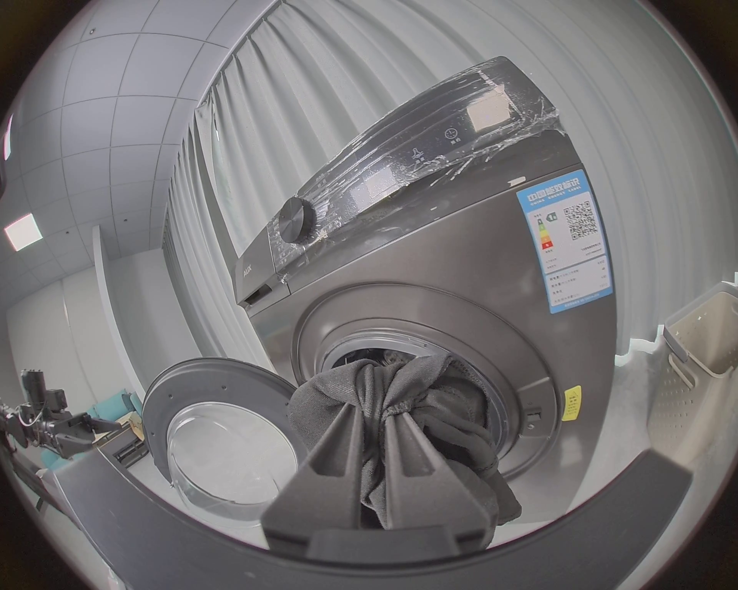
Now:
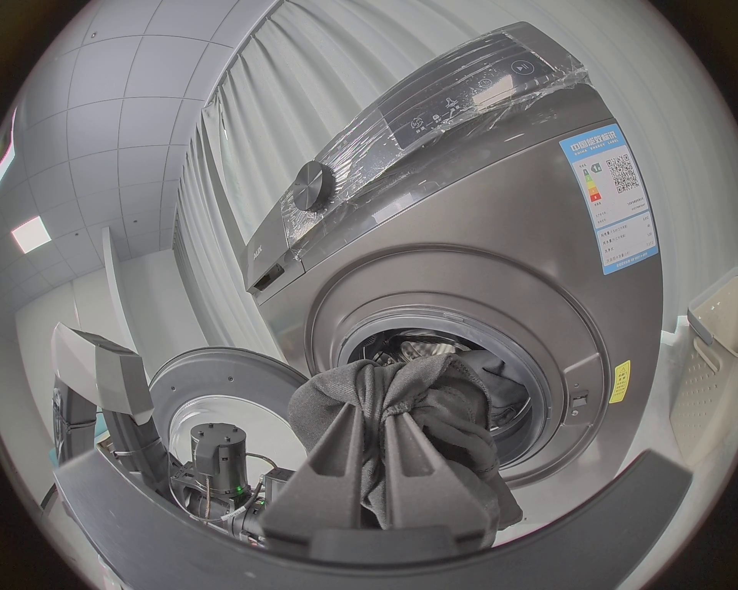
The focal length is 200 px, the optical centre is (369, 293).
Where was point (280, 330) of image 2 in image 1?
[269, 340]
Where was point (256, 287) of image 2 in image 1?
[246, 301]
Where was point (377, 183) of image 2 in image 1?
[350, 225]
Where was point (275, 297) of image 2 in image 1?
[263, 312]
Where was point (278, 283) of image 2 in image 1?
[266, 300]
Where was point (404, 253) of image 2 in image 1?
[375, 286]
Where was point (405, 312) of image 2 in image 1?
[376, 334]
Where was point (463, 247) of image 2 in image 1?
[423, 285]
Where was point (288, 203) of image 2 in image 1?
[274, 231]
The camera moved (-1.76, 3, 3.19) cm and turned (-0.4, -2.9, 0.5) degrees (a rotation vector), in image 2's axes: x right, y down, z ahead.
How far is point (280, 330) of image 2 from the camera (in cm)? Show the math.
Same point in image 1: (269, 340)
Lens distortion: too large to triangulate
Depth: about 38.1 cm
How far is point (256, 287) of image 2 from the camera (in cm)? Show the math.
Same point in image 1: (246, 301)
Lens distortion: too large to triangulate
Depth: about 37.1 cm
